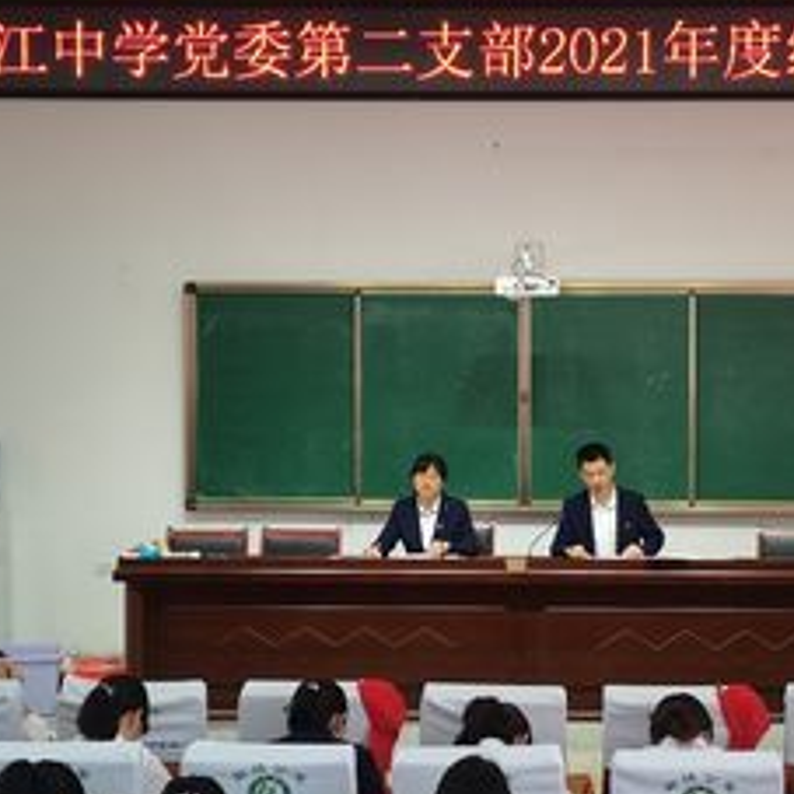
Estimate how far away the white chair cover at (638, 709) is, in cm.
490.8
